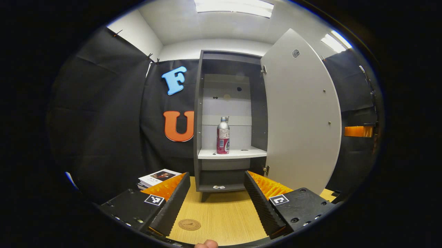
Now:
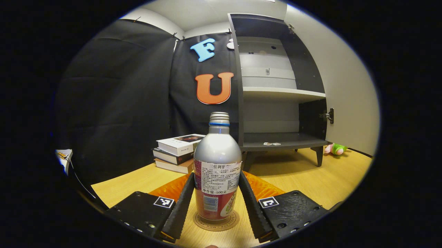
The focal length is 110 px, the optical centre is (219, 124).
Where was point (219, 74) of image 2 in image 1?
[185, 112]
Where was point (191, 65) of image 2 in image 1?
[160, 98]
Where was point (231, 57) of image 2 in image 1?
[197, 94]
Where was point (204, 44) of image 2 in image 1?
[175, 74]
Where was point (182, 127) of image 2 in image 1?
[153, 159]
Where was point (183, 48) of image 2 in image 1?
[155, 74]
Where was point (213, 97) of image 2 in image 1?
[179, 135]
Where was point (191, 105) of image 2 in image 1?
[159, 140]
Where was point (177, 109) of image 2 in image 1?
[148, 141]
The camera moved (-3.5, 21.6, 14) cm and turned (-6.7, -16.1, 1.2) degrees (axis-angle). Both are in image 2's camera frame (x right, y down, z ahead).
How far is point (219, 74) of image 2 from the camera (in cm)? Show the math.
Match in image 1: (185, 112)
Lens distortion: too large to triangulate
Depth by eye ~ 75.2 cm
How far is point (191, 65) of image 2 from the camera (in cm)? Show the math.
Match in image 1: (160, 98)
Lens distortion: too large to triangulate
Depth by eye ~ 81.7 cm
